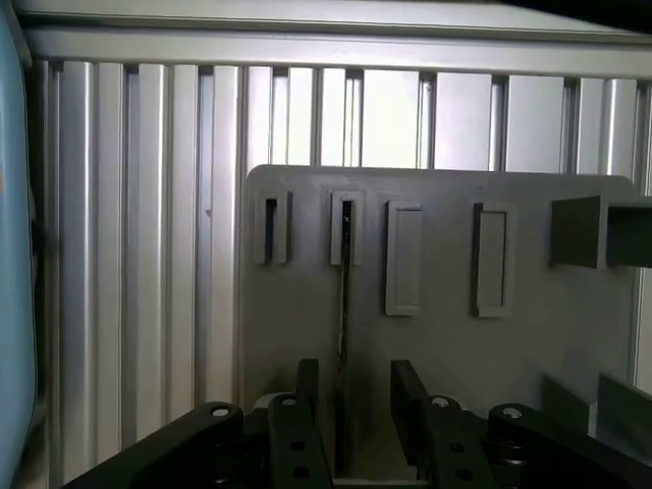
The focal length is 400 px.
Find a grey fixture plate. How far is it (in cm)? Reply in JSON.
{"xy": [481, 338], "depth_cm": 21.3}
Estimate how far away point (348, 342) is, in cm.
21.2
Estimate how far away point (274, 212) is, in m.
0.194
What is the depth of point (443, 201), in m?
0.210
